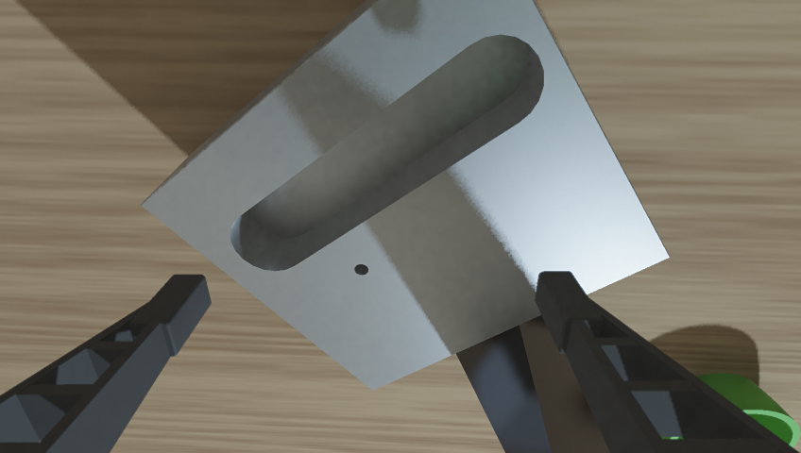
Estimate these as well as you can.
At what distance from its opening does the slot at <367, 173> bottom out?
1 inch

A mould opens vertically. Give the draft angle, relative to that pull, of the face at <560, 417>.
0°

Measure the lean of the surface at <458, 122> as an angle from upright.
90°

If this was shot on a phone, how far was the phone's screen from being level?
34°

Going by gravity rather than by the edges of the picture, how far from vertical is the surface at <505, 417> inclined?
0°

